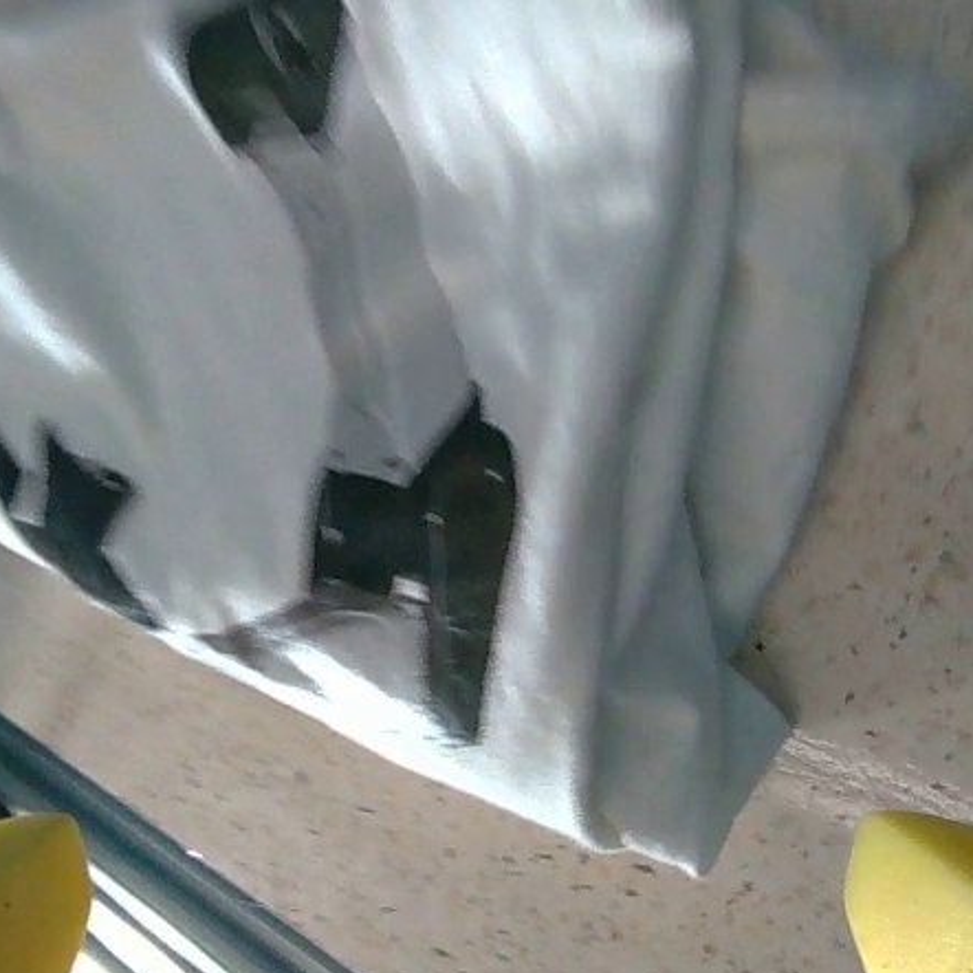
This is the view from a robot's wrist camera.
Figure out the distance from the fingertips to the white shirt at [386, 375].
132 mm.

